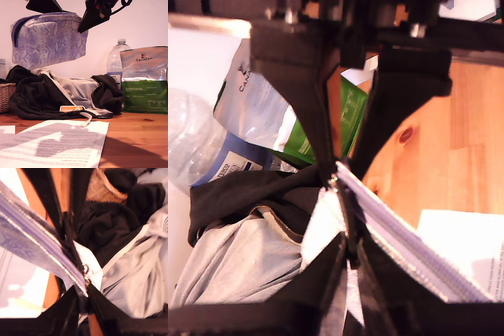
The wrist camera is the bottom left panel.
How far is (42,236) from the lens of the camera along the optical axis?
3.77 inches

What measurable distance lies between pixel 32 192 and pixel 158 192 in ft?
1.24

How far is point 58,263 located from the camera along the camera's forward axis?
9.8cm

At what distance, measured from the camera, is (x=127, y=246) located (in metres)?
0.43

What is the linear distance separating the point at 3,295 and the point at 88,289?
26.6 centimetres

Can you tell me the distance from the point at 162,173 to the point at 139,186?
0.724 ft

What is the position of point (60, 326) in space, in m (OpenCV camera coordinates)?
(-0.009, 0.030, 0.064)

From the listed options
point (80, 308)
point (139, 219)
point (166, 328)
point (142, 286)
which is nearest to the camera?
point (166, 328)

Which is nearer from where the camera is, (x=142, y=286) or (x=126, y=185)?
(x=142, y=286)

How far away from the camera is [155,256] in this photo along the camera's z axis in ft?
1.57

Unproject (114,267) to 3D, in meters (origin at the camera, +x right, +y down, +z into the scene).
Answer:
(0.082, 0.041, 0.423)

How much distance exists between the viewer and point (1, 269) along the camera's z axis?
0.32 m

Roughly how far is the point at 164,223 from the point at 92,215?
0.22m

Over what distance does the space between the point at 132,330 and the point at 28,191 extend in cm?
43.5

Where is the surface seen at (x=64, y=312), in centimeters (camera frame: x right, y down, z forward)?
(-1.0, 3.2, 8.3)

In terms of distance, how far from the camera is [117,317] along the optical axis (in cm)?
7.9

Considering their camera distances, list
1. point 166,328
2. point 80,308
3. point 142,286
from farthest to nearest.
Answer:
point 142,286 > point 80,308 > point 166,328

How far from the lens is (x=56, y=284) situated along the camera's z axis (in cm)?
40.5

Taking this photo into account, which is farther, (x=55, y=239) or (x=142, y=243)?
(x=142, y=243)

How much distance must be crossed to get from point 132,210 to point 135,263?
0.530 ft

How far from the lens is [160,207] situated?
0.52 m

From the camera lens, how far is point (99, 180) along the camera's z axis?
18.25 inches

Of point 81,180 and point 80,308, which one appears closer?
point 81,180
